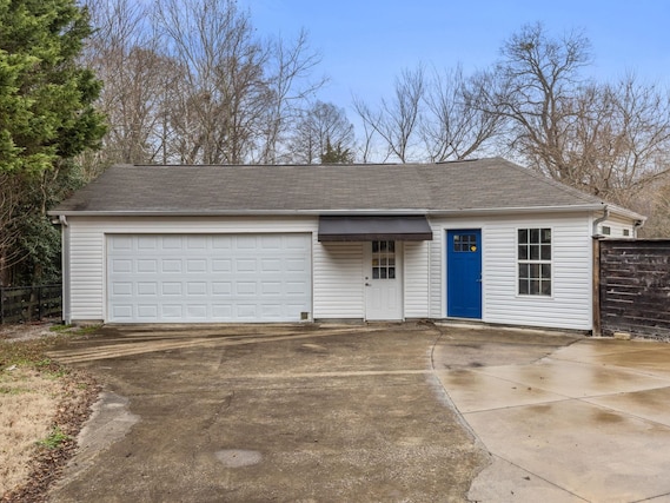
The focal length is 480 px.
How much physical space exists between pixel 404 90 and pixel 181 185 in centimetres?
1830

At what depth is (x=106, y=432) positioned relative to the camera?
4394 mm

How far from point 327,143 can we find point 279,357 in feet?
72.2

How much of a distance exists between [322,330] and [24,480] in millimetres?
7108

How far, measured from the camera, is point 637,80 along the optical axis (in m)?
20.4

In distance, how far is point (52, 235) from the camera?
13.6m

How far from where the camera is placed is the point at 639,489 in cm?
320

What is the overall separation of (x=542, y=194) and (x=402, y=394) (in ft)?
21.0

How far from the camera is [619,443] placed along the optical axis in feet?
13.0

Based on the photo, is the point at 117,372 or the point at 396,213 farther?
the point at 396,213

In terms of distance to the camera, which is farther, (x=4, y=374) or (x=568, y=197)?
(x=568, y=197)

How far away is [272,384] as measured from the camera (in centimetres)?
605

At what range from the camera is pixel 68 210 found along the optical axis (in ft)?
34.9

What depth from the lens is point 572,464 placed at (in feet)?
11.8

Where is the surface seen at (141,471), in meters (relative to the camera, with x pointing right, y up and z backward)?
(-1.44, -1.65, -3.60)

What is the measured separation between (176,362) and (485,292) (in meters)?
6.53

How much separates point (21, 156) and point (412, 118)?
70.9 feet

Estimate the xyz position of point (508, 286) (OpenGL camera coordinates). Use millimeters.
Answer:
(3655, -746, -10225)

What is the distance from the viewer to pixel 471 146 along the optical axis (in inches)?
1009

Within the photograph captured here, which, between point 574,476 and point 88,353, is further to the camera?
point 88,353

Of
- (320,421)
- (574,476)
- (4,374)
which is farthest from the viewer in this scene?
(4,374)

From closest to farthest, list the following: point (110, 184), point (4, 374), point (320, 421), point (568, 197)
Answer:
point (320, 421) < point (4, 374) < point (568, 197) < point (110, 184)

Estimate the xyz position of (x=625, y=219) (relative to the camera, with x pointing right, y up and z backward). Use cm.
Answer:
(690, 75, -1150)
